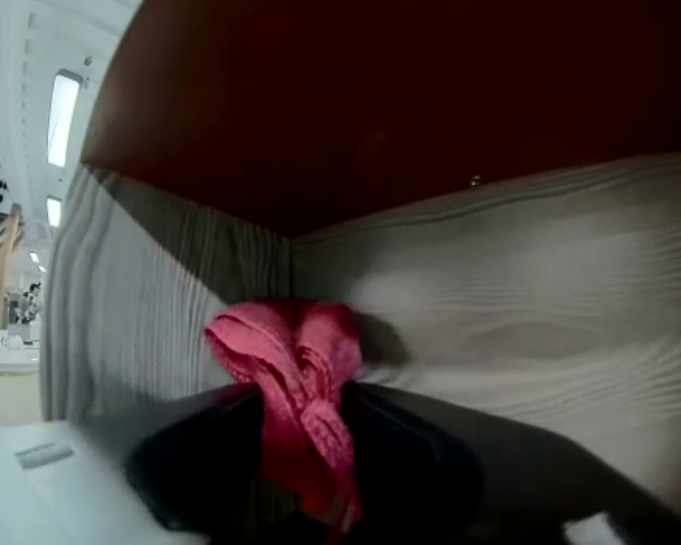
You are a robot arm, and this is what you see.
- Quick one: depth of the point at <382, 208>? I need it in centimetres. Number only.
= 13.3
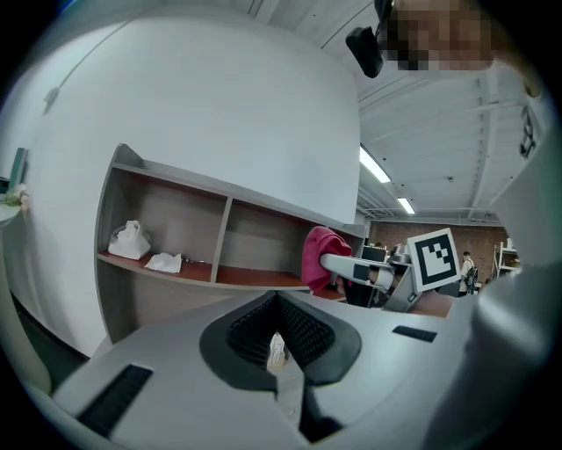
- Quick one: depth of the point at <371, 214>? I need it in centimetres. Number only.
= 456.3
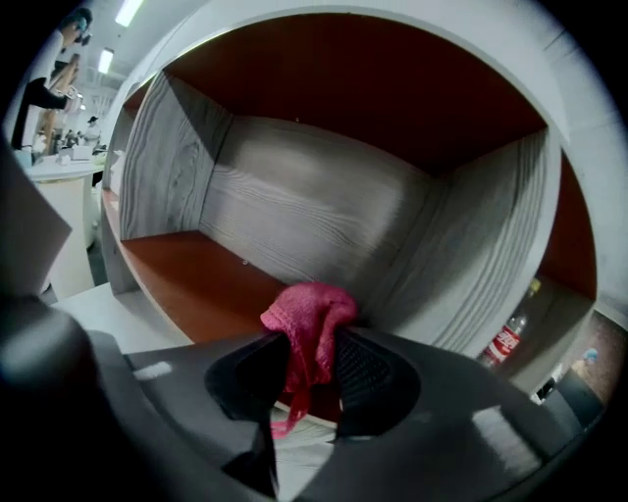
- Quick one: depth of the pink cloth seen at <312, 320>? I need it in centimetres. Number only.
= 8.8
